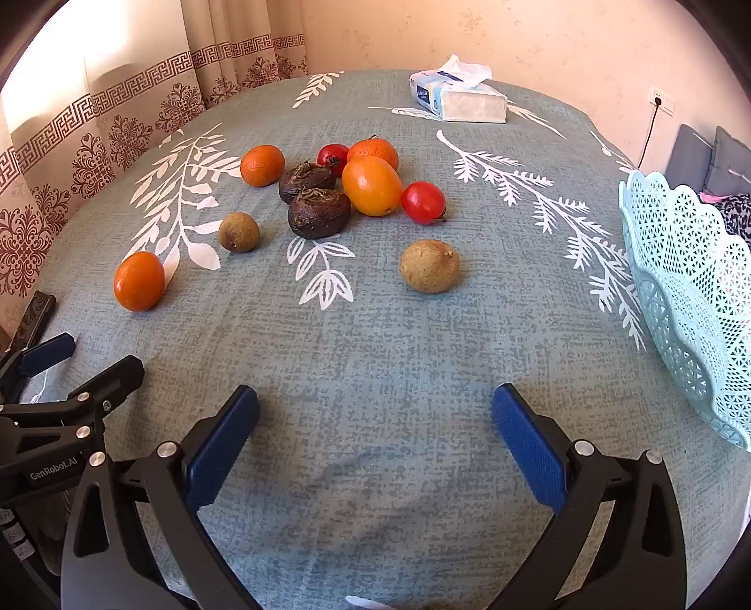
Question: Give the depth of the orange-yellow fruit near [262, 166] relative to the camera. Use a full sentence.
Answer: Seen from the camera, the orange-yellow fruit near [262, 166] lies at a depth of 0.200 metres.

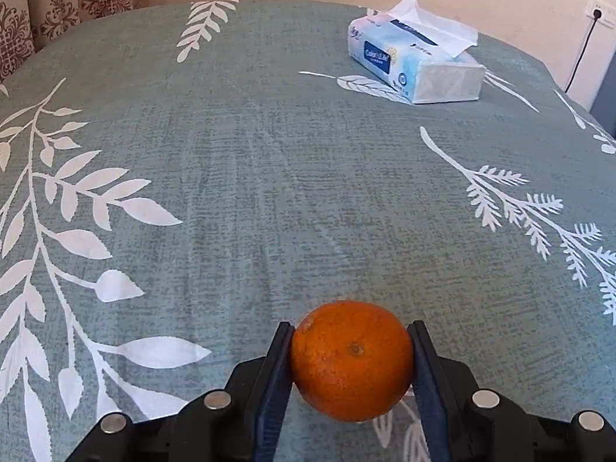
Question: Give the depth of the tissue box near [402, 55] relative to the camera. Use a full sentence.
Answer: Seen from the camera, the tissue box near [402, 55] lies at a depth of 0.287 metres.

